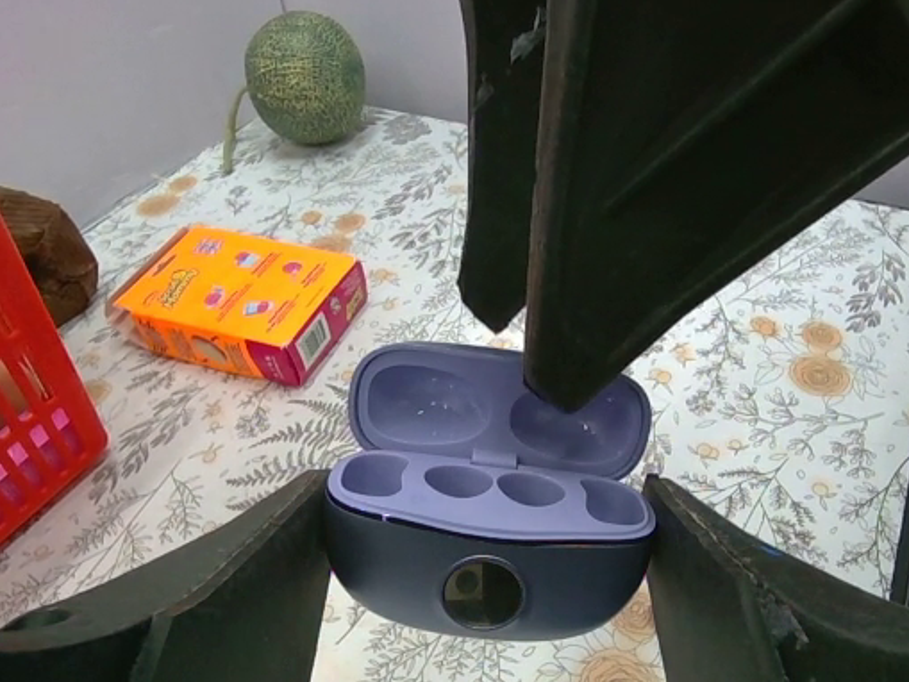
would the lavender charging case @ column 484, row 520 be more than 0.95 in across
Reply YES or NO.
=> YES
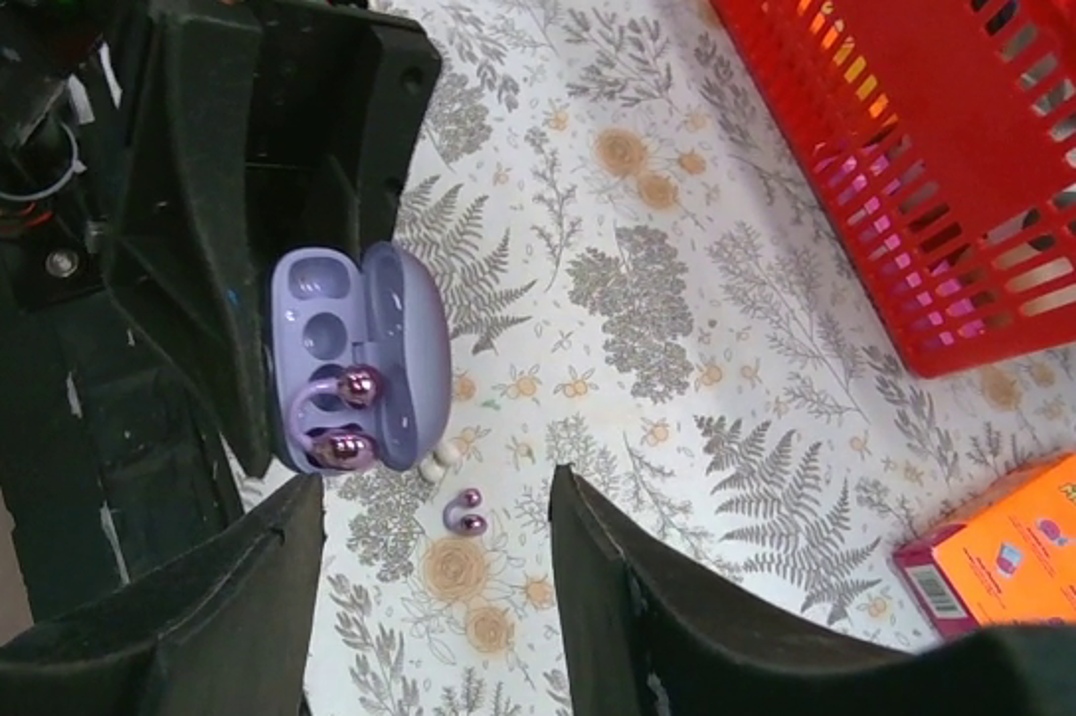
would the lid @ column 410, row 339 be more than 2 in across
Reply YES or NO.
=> NO
